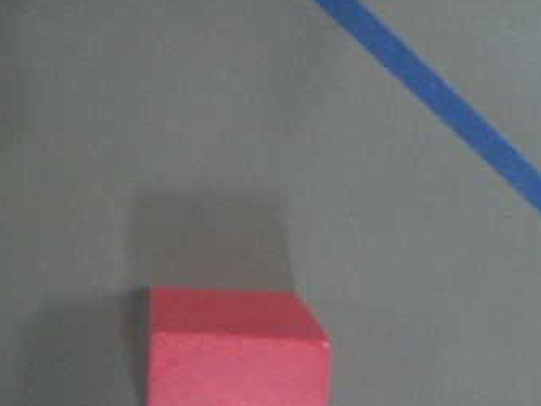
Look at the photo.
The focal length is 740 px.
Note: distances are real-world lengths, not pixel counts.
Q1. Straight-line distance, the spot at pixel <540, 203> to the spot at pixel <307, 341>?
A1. Around 0.109 m, point to point.

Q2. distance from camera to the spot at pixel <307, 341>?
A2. I'd estimate 0.213 m.

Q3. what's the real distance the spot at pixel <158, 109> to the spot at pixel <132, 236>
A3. That's roughly 0.043 m.

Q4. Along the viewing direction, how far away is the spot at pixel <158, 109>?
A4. That's 0.243 m.

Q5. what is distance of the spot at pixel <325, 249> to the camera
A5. 0.261 m.

